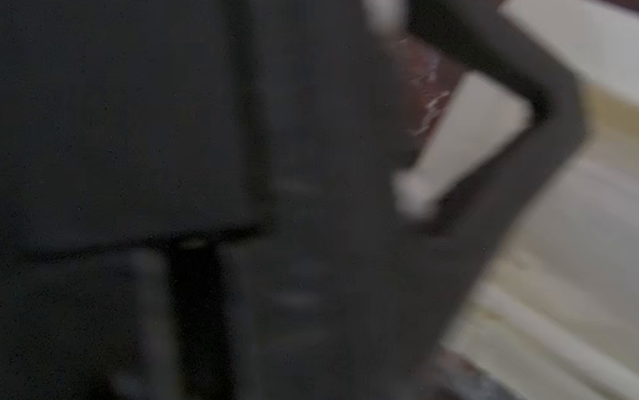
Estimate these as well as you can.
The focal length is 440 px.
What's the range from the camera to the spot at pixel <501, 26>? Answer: Approx. 72 millimeters.
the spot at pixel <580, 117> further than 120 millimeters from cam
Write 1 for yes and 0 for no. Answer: 0
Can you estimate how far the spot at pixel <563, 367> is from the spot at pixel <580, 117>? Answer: Approx. 55 millimeters.
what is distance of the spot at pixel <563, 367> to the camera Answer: Approx. 99 millimeters.
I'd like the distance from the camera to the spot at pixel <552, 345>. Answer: Approx. 101 millimeters.
